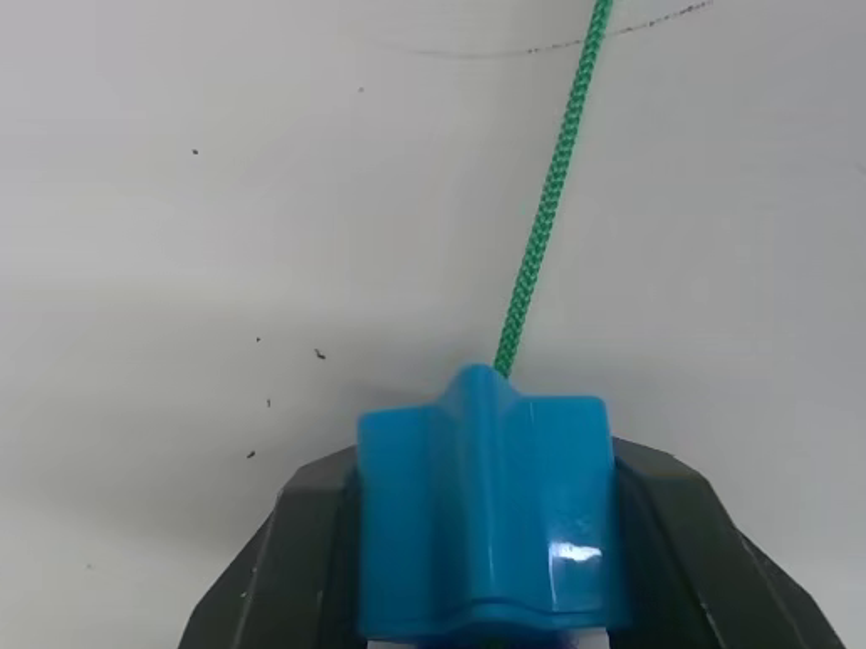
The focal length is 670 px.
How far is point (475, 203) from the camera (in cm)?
10.8
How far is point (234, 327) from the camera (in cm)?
11.6
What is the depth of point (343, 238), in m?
0.11
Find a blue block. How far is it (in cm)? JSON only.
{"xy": [490, 535], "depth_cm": 7.0}
